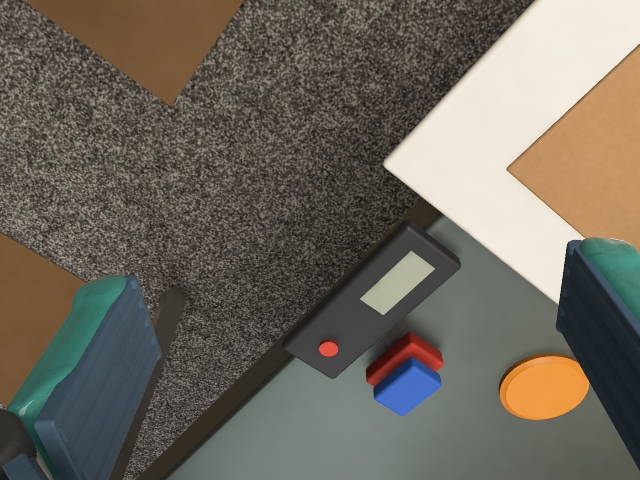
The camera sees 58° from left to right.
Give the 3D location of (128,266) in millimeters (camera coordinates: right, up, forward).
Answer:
(-476, -66, 1424)

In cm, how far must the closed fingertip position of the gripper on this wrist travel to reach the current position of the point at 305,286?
131.5

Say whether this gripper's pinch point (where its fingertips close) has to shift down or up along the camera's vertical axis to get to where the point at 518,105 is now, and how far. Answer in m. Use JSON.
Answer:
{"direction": "up", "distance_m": 0.105}

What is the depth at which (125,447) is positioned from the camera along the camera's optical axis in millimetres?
1045

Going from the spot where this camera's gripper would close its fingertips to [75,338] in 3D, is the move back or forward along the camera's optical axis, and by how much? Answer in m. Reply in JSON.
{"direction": "back", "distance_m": 0.023}

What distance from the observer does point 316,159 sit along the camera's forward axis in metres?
1.268

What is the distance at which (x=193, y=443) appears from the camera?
592 millimetres

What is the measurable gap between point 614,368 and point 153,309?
1.476m

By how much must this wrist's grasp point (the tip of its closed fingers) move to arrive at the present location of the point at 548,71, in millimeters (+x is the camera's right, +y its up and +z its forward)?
(142, 124, 239)

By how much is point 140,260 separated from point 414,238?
1.108 meters

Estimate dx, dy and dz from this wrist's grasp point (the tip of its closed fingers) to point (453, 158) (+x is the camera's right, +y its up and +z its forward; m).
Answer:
(0.088, 0.072, 0.272)

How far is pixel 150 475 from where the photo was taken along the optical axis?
646mm

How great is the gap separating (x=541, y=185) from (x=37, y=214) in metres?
1.250

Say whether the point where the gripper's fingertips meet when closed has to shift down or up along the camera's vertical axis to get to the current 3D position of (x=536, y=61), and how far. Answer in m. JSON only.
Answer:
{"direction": "up", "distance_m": 0.130}

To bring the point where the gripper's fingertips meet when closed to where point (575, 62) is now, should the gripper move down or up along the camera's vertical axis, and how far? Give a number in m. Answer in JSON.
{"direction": "up", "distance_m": 0.129}

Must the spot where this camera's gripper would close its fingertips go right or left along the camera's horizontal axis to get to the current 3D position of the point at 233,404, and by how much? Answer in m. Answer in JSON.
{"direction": "left", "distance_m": 0.092}

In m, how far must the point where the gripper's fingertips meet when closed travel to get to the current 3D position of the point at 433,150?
0.289

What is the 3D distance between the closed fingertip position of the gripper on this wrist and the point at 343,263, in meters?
1.274

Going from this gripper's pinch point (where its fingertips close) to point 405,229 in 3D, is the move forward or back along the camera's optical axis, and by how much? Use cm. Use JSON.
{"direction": "forward", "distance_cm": 29.5}

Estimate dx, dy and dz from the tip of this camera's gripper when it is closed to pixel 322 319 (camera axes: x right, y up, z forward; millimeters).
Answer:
(-5, -52, 340)
